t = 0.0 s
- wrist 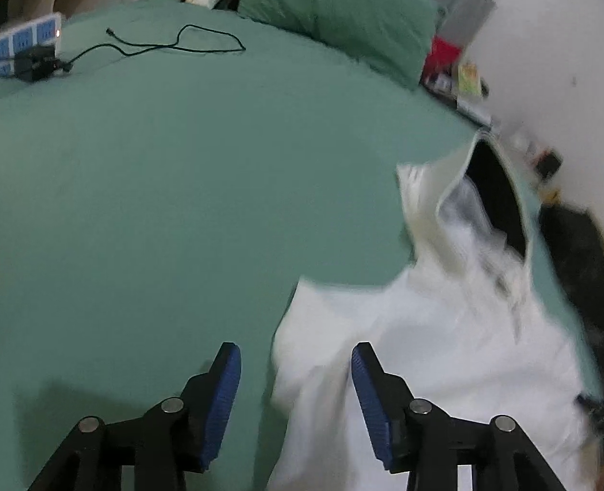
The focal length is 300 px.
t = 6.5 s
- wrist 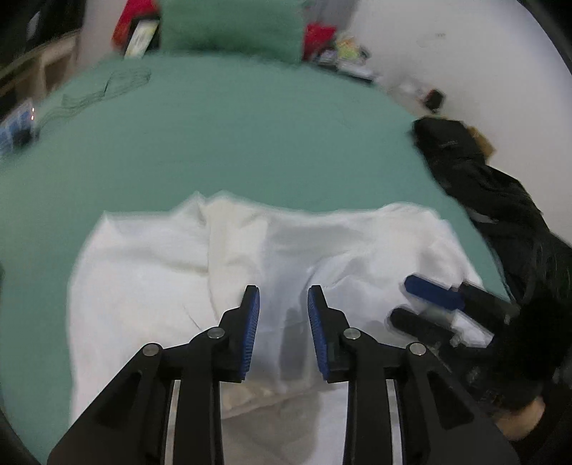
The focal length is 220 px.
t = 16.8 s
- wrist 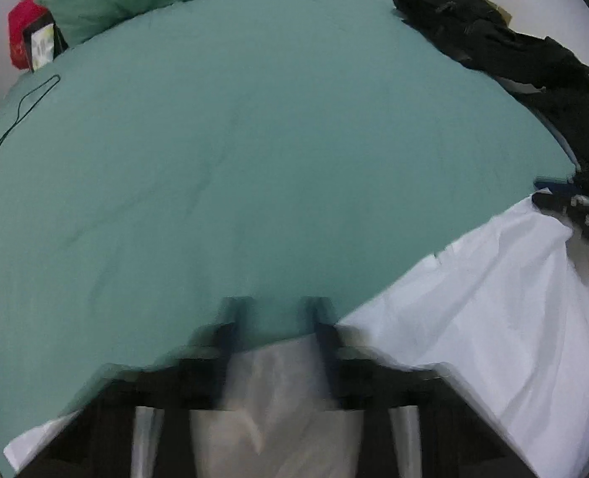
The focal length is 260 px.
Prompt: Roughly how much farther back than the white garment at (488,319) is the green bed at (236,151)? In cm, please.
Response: Approximately 5.4 centimeters

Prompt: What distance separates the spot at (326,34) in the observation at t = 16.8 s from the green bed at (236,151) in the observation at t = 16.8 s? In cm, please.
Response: Approximately 28.3 centimeters

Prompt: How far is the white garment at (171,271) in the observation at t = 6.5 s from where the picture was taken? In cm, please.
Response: Approximately 15.4 centimeters

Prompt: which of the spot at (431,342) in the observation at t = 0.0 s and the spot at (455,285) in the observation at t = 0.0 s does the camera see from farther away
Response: The spot at (455,285) in the observation at t = 0.0 s

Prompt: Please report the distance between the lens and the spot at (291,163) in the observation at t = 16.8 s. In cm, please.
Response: Approximately 17.4 centimeters

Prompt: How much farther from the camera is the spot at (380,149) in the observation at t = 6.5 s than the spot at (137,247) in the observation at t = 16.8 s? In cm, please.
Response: 25.5 centimeters

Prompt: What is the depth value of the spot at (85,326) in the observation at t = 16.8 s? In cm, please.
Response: Approximately 11.9 centimeters

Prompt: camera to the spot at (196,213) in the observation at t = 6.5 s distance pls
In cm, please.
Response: Approximately 18.8 centimeters

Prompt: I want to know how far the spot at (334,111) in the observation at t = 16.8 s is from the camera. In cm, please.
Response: Approximately 20.2 centimeters

